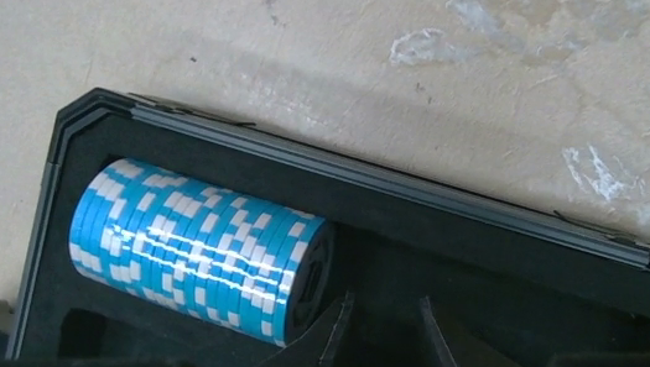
point column 435, row 268 camera range - 17 centimeters
nearest pick (point column 399, row 261, point column 193, row 22) - point column 399, row 261
spatial distance point column 441, row 130 to point column 399, row 261 - 6 centimeters
direct distance point column 530, row 308–point column 456, row 356 - 7 centimeters
camera distance point column 55, row 78 minus point column 456, row 356 - 15 centimeters
estimated depth of point column 441, row 130 - 20 centimeters
